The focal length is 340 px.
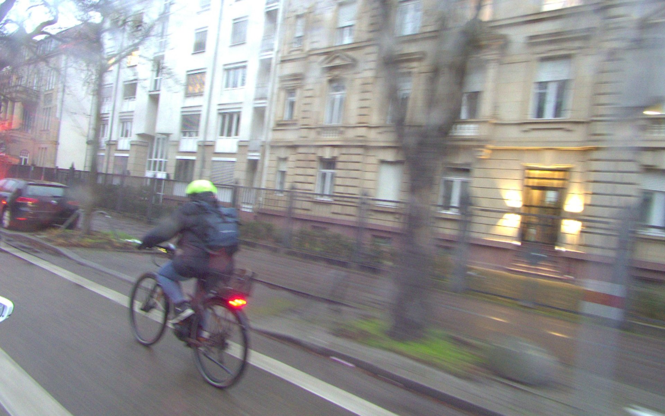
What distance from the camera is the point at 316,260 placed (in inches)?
392

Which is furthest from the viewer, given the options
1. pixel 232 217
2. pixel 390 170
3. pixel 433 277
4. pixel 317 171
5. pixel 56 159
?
pixel 56 159

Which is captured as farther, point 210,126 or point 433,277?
point 210,126

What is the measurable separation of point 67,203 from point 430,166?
11.3 m

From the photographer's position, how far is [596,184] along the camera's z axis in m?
11.4

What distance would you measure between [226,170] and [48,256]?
46.6ft

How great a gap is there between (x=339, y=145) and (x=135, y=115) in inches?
754

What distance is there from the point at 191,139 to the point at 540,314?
22.5 meters

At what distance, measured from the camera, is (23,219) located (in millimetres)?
9740

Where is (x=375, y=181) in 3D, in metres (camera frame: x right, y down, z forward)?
(1.93, -1.59, 15.77)

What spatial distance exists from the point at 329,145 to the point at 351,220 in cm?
381

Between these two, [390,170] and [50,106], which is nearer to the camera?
[390,170]

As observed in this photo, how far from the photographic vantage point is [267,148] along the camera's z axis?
63.5 ft

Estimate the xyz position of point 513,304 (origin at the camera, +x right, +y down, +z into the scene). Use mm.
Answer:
(3919, 1835, 7463)

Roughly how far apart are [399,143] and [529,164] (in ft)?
34.5

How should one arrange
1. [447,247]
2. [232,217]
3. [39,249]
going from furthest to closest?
[447,247] → [39,249] → [232,217]

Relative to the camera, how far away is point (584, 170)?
459 inches

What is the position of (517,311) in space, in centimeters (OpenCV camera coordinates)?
(376, 185, 699)

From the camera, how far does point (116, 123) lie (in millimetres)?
27932

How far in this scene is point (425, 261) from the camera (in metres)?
4.21

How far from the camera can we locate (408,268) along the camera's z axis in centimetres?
426

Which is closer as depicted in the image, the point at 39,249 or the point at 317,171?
the point at 39,249

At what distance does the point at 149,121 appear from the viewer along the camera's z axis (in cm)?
2547
